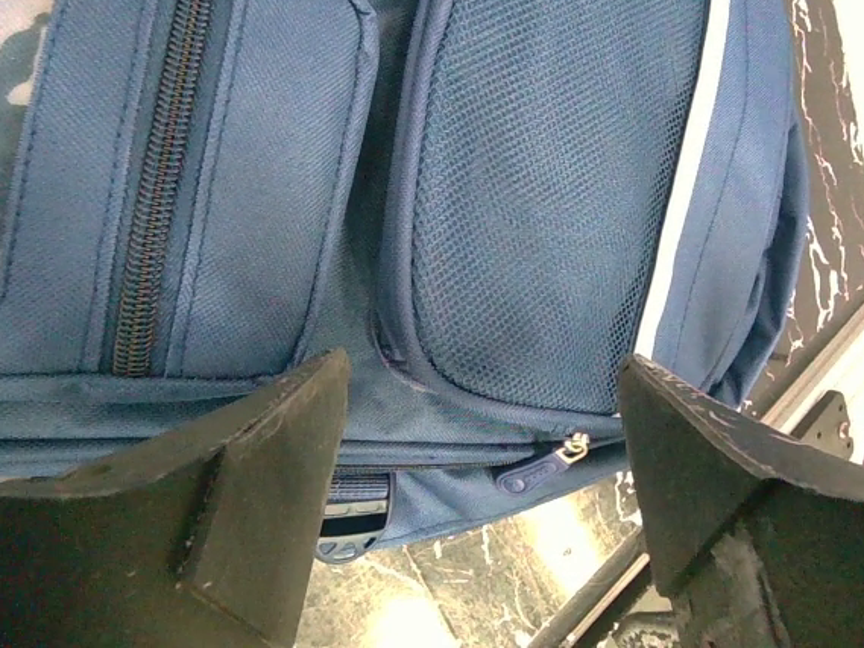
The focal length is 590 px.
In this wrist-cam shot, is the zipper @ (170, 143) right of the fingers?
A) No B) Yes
A
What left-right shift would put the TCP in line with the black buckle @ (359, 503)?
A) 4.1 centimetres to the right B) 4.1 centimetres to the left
B
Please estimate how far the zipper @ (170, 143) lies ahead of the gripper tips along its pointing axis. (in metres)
0.019 metres.
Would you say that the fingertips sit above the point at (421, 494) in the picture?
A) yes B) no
A
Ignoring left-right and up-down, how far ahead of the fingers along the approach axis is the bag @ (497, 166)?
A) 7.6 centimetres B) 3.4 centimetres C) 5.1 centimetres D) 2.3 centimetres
C
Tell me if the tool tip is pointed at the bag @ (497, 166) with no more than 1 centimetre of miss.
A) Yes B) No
B
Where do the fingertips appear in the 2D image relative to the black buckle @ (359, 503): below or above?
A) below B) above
B
